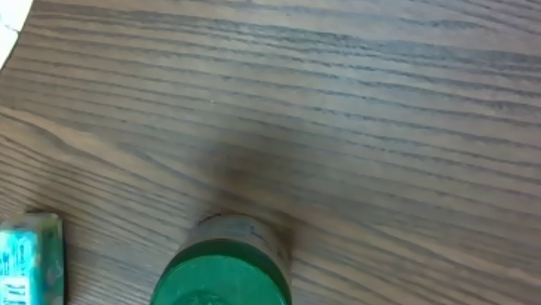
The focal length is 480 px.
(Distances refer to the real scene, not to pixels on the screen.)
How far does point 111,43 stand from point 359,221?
7.11 inches

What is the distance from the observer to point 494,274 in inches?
11.49

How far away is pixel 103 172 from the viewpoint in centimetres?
28.9

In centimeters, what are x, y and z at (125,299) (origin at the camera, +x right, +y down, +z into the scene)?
(-9.5, 9.6, 29.7)

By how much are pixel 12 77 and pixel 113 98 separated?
0.221 feet

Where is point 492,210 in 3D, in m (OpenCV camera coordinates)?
(0.122, 0.034, 0.289)

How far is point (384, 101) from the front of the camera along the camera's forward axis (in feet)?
0.932

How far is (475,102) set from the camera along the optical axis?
284 millimetres

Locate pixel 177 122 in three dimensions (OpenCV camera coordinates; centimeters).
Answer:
(-5.6, -1.8, 28.6)

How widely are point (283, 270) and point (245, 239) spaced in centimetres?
2.6

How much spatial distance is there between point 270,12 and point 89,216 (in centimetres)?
16.6

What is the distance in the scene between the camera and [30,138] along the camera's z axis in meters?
0.288

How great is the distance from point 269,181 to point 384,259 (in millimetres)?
82

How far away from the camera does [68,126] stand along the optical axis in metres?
0.287

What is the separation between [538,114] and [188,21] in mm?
197

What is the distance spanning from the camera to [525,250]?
0.290 metres

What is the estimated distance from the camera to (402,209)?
289 millimetres

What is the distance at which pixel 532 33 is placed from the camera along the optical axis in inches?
11.04
